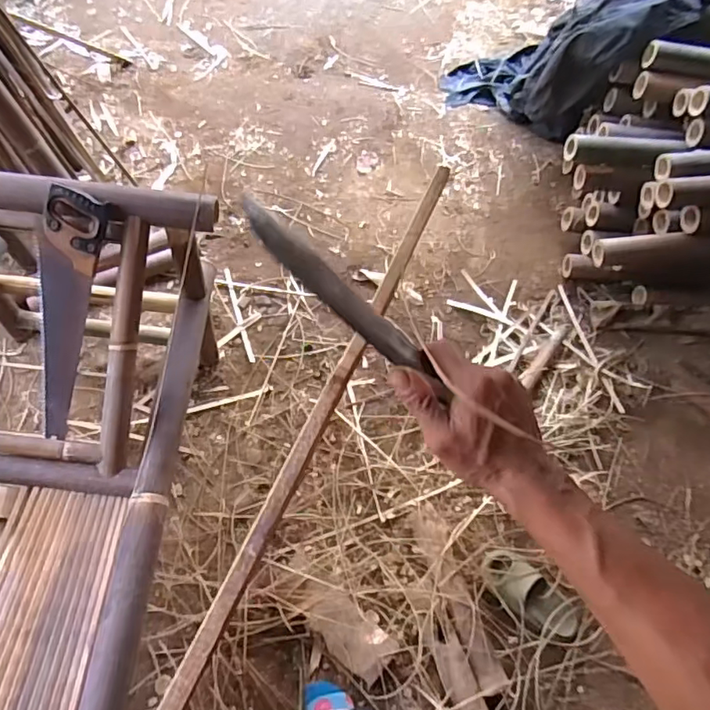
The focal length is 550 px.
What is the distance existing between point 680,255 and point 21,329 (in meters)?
1.811

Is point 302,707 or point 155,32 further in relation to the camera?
point 155,32

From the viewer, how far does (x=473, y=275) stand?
175.1cm

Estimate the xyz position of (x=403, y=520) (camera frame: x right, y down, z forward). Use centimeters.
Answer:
(11.3, 39.8, 138.7)

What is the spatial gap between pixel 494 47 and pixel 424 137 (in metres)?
0.670

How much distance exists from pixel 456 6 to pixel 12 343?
7.472 ft

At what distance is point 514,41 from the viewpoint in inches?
91.28

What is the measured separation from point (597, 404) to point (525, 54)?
1549 mm

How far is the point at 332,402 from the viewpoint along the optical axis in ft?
1.253

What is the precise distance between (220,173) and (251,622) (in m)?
1.359

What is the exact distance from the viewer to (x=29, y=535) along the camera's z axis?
976 millimetres

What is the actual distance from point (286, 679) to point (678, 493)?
1.074 metres

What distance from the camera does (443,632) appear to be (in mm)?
1254

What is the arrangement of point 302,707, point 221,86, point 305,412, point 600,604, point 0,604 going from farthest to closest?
1. point 221,86
2. point 305,412
3. point 302,707
4. point 0,604
5. point 600,604

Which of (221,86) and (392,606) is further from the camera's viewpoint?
(221,86)

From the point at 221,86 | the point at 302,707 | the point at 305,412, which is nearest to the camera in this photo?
the point at 302,707

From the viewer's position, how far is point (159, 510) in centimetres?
102.3

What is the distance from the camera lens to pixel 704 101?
1412 millimetres

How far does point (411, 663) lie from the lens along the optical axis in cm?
121.9

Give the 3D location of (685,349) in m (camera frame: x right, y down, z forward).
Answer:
(0.950, -0.022, 1.671)

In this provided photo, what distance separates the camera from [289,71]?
2.109 metres

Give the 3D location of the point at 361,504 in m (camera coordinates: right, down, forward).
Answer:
(0.011, 0.364, 1.394)

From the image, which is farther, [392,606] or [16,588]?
[392,606]
